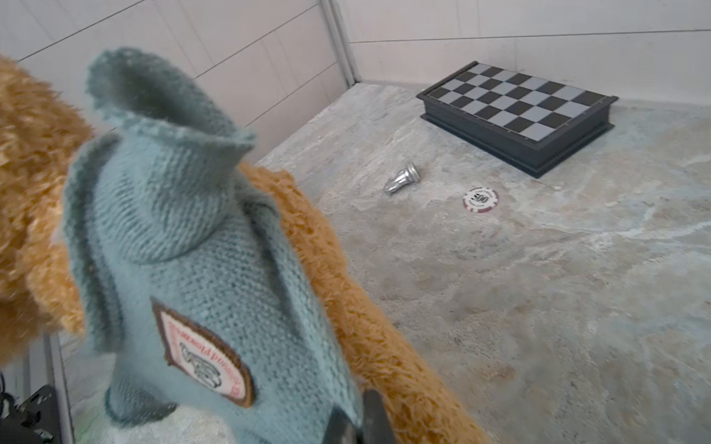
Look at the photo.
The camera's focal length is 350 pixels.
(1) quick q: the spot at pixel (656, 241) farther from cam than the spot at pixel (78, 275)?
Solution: Yes
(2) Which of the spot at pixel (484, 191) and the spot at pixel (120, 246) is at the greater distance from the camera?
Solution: spot at pixel (484, 191)
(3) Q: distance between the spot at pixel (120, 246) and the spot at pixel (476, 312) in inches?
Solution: 12.1
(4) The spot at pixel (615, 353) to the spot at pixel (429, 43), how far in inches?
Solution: 22.1
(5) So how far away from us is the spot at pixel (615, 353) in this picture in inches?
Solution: 11.0
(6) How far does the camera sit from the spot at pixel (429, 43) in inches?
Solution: 25.9
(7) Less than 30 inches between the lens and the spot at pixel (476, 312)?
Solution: Yes
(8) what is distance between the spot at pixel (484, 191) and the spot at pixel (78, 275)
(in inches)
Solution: 16.3
